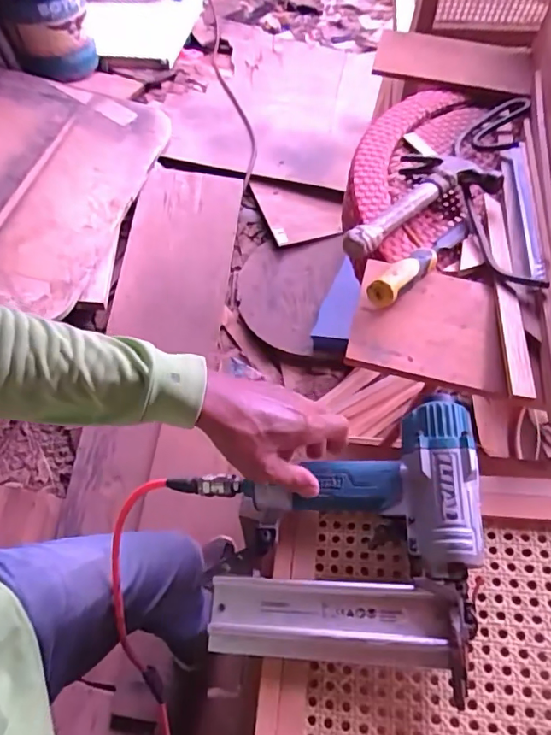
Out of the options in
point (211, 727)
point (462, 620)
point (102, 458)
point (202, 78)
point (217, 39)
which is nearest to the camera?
point (462, 620)

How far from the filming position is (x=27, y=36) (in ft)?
5.09

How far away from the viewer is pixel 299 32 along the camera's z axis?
7.974ft

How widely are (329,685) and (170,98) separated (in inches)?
71.81

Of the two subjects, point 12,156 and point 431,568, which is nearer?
point 431,568

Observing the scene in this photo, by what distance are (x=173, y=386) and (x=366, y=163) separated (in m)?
0.51

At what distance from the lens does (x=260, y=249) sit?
157.3 centimetres

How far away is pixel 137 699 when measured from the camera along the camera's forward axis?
115.0 cm

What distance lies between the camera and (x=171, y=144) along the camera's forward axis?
5.573 feet

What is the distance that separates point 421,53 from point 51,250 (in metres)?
1.00

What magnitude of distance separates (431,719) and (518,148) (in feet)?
2.33

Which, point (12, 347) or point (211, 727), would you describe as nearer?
point (12, 347)

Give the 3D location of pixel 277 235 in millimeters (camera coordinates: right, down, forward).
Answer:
(5, -398, 1566)

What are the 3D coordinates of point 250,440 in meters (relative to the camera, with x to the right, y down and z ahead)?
(-0.020, 0.059, 0.419)

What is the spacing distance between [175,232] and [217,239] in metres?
0.13

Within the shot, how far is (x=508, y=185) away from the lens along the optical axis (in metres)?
0.68

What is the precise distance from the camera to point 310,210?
1.66m

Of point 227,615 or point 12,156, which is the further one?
point 12,156

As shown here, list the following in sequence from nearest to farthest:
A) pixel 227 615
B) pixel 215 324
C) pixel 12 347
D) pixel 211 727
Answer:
pixel 12 347 → pixel 227 615 → pixel 211 727 → pixel 215 324

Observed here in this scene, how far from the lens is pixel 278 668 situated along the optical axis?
0.44m

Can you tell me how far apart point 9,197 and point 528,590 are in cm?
150.2

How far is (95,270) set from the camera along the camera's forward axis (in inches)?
53.51

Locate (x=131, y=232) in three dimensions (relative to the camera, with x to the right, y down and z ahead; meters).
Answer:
(-0.424, -0.397, 1.528)
